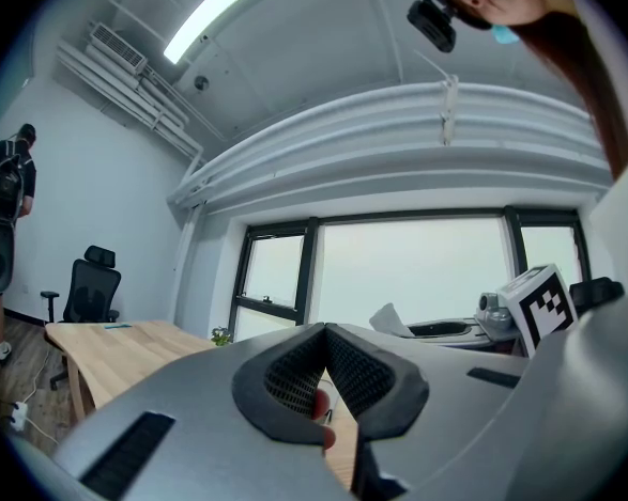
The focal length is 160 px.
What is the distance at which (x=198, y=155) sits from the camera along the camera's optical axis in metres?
1.82

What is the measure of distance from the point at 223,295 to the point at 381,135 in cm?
196.1

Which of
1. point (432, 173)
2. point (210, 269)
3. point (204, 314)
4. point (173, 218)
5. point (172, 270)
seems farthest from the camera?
point (173, 218)

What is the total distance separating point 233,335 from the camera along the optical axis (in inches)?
63.26

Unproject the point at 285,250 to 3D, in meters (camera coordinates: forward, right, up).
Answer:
(1.632, -0.295, 0.000)

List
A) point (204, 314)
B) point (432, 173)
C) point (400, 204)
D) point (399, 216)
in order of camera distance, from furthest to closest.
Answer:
point (204, 314)
point (399, 216)
point (400, 204)
point (432, 173)

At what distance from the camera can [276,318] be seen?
4.781 feet

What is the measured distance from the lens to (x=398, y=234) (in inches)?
48.04

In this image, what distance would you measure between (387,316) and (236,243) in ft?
6.17

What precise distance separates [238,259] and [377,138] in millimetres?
1767

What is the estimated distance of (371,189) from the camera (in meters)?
1.04

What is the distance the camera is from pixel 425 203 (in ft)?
3.36

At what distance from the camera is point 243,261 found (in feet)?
5.89

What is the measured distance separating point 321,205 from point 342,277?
0.62 m

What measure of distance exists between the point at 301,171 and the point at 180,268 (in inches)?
72.43

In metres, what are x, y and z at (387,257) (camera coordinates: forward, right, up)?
(1.216, 0.589, -0.061)

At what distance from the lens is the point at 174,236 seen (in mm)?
1975

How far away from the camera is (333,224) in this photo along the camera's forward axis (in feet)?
4.88

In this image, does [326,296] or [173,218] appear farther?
[173,218]

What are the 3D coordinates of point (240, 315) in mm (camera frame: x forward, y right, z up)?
(1683, -839, -742)

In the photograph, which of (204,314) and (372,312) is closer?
(372,312)

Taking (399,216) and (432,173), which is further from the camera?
(399,216)

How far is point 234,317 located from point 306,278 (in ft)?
3.37
